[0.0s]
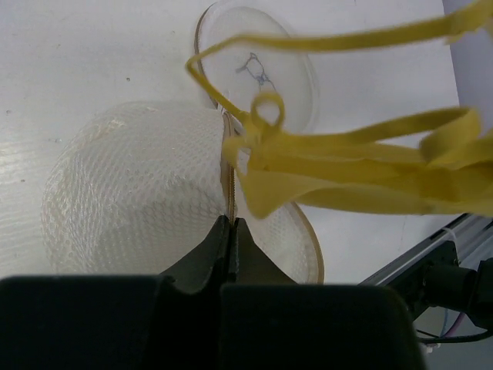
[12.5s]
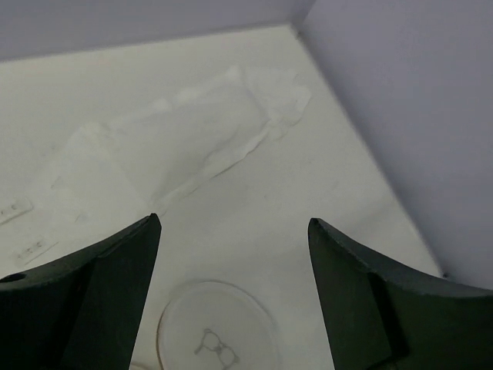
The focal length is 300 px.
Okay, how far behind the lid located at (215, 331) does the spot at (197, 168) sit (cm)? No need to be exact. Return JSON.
{"answer_cm": 6}
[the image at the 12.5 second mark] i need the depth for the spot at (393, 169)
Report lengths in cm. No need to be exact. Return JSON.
{"answer_cm": 64}
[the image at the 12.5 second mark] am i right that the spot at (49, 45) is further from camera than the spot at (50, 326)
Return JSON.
{"answer": true}
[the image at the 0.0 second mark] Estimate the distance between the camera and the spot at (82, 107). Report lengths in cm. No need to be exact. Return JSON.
{"answer_cm": 23}
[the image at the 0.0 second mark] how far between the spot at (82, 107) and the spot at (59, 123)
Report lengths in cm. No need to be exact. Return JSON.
{"answer_cm": 2}
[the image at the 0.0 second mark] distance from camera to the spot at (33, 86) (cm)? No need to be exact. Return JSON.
{"answer_cm": 22}
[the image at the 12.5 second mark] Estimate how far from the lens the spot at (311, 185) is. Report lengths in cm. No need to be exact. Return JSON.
{"answer_cm": 52}
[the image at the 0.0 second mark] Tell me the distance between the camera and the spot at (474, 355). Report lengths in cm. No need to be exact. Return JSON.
{"answer_cm": 56}
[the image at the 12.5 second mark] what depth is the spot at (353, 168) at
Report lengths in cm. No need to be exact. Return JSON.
{"answer_cm": 56}
